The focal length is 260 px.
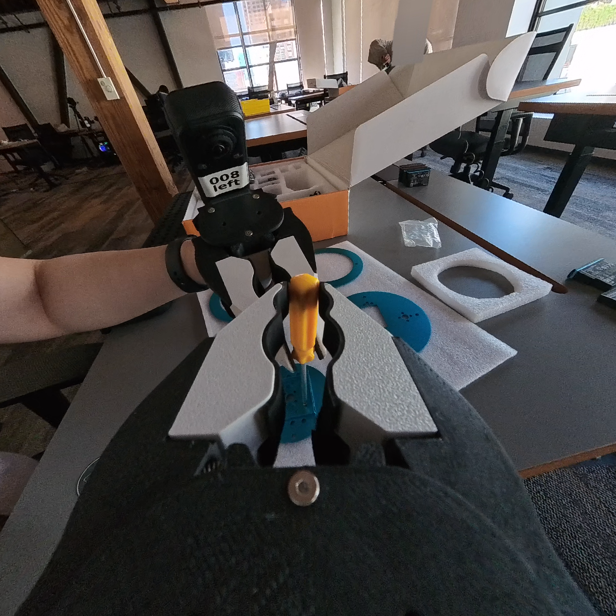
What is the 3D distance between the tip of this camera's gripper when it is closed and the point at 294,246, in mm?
69

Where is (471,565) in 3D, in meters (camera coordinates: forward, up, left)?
(0.041, -0.041, -0.026)

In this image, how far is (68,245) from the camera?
2.64m

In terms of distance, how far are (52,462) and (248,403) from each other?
0.29 meters

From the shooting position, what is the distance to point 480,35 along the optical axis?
3.19 m

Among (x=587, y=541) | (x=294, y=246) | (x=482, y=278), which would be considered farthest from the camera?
(x=587, y=541)

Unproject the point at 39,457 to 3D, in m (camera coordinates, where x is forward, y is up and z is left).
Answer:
(0.387, -0.223, 0.403)

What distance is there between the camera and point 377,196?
646 millimetres

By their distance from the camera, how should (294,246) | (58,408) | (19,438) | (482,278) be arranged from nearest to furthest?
(294,246), (482,278), (58,408), (19,438)

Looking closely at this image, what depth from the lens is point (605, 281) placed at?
12.39 inches

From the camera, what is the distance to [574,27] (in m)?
2.65

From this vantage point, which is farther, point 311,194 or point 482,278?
point 311,194

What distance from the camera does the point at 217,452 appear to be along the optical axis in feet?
0.20

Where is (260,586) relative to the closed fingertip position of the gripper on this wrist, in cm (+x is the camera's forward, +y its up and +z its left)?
(-11.4, -5.5, 0.6)

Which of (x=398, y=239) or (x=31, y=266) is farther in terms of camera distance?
(x=398, y=239)

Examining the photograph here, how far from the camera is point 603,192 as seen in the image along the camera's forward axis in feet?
6.69

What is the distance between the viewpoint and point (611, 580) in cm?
60.0

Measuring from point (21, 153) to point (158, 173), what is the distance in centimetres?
468.2

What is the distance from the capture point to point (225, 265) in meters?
0.20

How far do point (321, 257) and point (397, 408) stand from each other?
15.46 inches

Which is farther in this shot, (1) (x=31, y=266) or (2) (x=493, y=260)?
(2) (x=493, y=260)

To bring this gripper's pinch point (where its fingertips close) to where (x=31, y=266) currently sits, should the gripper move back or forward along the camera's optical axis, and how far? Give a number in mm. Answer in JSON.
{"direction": "forward", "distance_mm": 136}

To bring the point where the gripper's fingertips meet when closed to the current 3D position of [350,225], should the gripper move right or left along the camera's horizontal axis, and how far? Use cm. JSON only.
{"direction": "right", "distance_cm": 9.0}

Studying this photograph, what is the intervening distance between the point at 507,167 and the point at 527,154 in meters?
0.56

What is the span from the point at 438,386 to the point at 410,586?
0.05 metres

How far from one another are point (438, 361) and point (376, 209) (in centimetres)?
42.5

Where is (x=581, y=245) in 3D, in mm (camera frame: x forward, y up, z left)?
(394, 96, -418)
